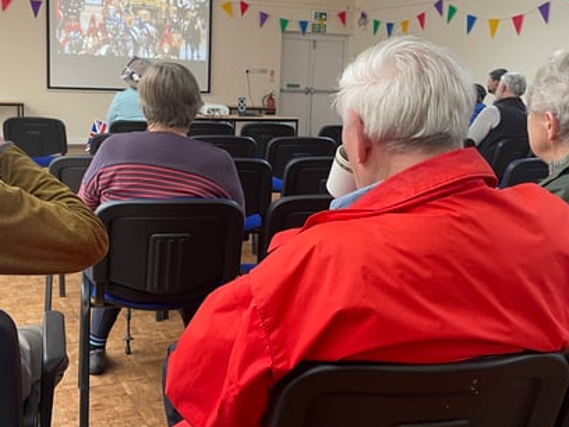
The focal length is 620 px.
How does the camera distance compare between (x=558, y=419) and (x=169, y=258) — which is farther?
(x=169, y=258)

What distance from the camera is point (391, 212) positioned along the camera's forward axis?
907mm

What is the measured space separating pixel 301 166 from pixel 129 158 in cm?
122

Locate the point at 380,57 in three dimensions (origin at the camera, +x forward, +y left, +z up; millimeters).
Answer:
(1039, -160, 261)

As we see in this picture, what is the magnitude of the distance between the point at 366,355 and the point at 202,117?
724 cm

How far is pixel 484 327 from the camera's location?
878mm

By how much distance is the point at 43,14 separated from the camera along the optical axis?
26.9 feet

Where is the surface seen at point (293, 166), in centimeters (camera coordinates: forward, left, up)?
(311, -4, 24)

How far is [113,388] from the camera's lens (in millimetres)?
2327

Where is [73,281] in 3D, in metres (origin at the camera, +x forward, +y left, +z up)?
(3.58, 1.24, -0.40)

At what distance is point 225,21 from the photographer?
9.42 meters

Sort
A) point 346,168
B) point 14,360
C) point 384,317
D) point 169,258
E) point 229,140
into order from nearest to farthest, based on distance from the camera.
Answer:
point 384,317 < point 14,360 < point 346,168 < point 169,258 < point 229,140

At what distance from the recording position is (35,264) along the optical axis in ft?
3.56

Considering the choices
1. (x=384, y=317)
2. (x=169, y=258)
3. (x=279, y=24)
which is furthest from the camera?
(x=279, y=24)

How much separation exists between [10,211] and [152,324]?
1982 millimetres

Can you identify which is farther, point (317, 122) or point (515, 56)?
point (317, 122)

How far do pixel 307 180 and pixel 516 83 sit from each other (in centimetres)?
248

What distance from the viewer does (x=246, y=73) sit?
9789mm

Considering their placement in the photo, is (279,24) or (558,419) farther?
(279,24)

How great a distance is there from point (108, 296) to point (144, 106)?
2.23ft

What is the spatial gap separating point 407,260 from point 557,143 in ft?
3.14

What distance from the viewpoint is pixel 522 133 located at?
15.4ft

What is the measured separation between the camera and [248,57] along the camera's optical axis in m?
9.74
